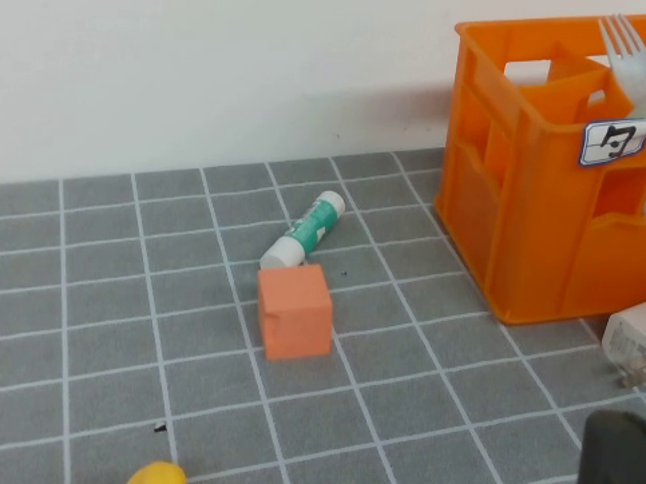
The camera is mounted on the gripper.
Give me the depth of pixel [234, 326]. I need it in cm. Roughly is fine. 47 centimeters.
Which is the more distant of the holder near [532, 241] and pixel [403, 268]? Pixel [403, 268].
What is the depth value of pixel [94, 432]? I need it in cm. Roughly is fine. 40 centimeters.
